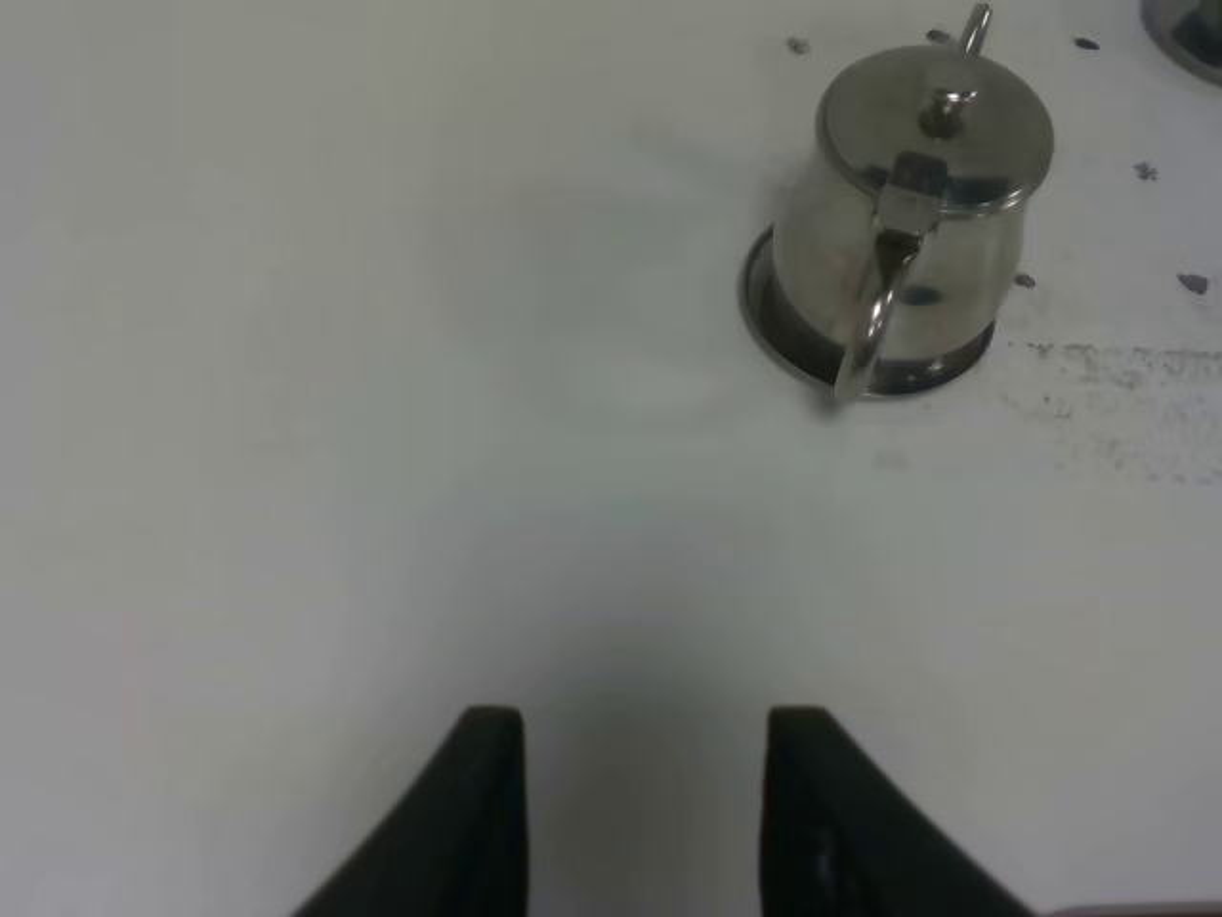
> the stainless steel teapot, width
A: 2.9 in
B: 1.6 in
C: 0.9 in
A: 2.9 in
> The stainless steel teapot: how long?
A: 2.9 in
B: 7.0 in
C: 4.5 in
C: 4.5 in
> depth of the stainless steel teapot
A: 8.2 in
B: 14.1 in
B: 14.1 in
